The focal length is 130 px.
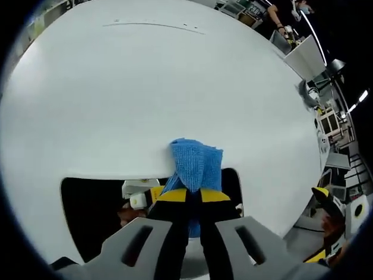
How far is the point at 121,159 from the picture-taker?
12.7 cm

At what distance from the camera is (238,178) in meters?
0.161

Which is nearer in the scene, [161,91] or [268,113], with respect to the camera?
[161,91]

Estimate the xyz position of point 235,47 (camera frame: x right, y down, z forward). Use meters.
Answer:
(0.157, -0.300, 0.306)

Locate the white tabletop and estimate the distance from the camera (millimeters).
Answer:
[156,86], 169 millimeters

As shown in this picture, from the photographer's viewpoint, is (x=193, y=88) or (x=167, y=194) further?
(x=193, y=88)

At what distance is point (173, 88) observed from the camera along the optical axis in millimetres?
177

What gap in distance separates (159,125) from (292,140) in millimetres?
351

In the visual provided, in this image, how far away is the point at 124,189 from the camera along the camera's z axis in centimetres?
11.3

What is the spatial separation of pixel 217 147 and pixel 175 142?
0.064 metres

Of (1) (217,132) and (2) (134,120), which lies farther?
(1) (217,132)

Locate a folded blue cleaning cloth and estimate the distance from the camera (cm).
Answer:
(196,164), 12.3 cm

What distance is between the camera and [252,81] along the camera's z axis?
264 millimetres

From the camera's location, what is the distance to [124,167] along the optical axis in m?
0.125

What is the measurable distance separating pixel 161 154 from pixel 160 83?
0.104 m

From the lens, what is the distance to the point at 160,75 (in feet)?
0.581

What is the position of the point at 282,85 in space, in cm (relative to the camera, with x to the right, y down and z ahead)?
(39.2, -22.1, 36.4)

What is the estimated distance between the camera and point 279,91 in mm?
321

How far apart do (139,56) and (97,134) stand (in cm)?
15.3
